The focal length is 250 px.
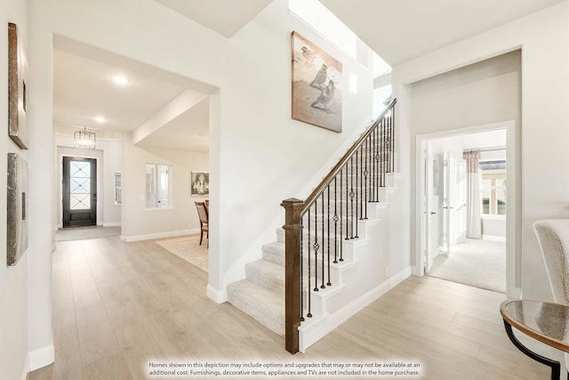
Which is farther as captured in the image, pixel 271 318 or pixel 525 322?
pixel 271 318

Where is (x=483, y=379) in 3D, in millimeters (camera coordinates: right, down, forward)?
(1382, 1317, 1749)

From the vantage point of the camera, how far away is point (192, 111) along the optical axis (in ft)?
13.2

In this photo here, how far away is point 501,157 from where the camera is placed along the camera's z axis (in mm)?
6871

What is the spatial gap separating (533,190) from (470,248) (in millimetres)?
3801

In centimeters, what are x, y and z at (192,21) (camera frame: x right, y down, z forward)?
(-100, -182, 272)

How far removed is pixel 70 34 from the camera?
6.62 feet

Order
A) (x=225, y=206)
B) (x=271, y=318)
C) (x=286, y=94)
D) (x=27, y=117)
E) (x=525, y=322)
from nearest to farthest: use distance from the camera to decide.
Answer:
(x=525, y=322) < (x=27, y=117) < (x=271, y=318) < (x=225, y=206) < (x=286, y=94)

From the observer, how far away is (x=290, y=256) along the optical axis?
2072 mm

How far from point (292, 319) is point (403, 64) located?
385 centimetres

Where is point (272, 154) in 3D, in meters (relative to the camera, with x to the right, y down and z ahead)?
(-0.17, -0.51, 3.59)

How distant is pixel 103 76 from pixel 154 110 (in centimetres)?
147

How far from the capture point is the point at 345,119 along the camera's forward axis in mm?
5094

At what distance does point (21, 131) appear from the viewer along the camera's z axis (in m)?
1.45

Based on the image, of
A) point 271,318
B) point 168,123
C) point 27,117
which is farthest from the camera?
point 168,123

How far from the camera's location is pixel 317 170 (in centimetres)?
441

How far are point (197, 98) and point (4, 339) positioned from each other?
10.5ft

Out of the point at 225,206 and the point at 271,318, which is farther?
the point at 225,206

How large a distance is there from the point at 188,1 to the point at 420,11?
2405 millimetres

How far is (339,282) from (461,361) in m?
1.07

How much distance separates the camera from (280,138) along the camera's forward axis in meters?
3.72

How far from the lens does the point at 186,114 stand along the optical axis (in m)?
4.17

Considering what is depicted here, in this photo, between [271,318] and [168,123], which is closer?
[271,318]
